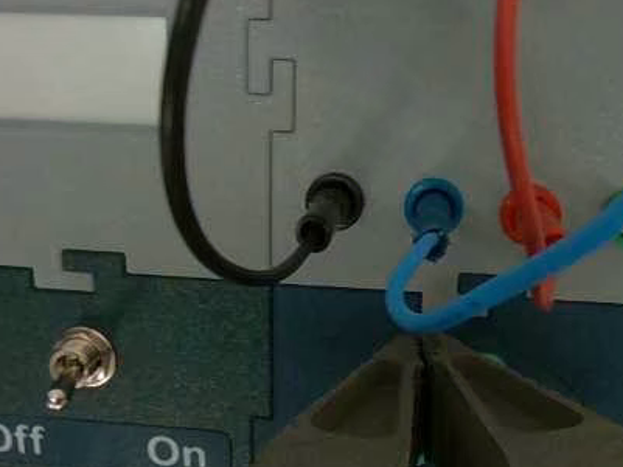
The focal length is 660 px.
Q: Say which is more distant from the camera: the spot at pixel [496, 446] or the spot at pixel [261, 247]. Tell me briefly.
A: It's the spot at pixel [261, 247].
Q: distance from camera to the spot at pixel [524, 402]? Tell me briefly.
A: Estimated at 9.5 centimeters.
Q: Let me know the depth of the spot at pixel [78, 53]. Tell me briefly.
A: Estimated at 16.1 centimeters.
